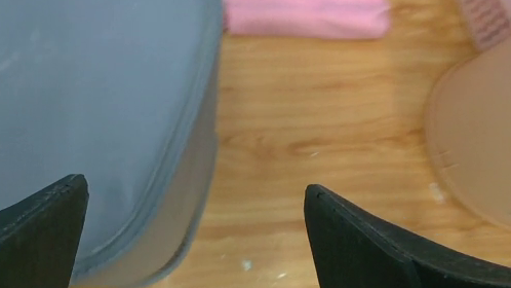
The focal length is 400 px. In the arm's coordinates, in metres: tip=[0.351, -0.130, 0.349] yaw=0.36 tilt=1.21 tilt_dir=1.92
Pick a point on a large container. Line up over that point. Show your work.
Large container: at (42, 29)
Where the gripper would land: (182, 250)
Gap right in the picture ≈ -0.080 m
Gap up in the picture ≈ 0.088 m
Picture right, in the arm's axes = (cos(yaw), sin(yaw)) = (cos(0.36), sin(0.36)) = (0.936, 0.352)
Picture up, in the arm's axes = (-sin(yaw), cos(yaw)) = (-0.352, 0.936)
Move = gap right × picture right + gap up × picture up = -0.080 × (0.936, 0.352) + 0.088 × (-0.352, 0.936) = (-0.106, 0.054) m
Target = tip + move = (0.351, -0.130) + (-0.106, 0.054) = (0.245, -0.076) m
Distance to move = √((-0.106)² + 0.054²) = 0.119 m
Lined up already (within 0.02 m)? 0.119 ≥ 0.02, so no
